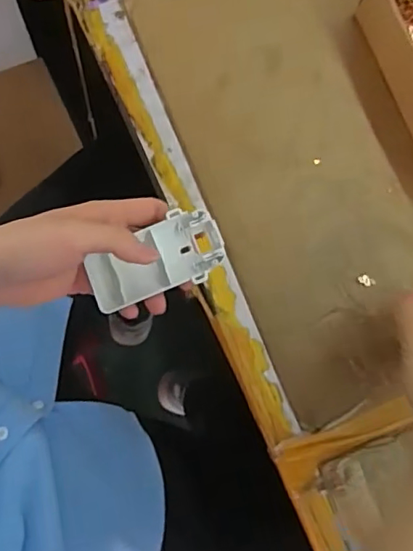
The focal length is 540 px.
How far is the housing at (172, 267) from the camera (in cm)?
37.5
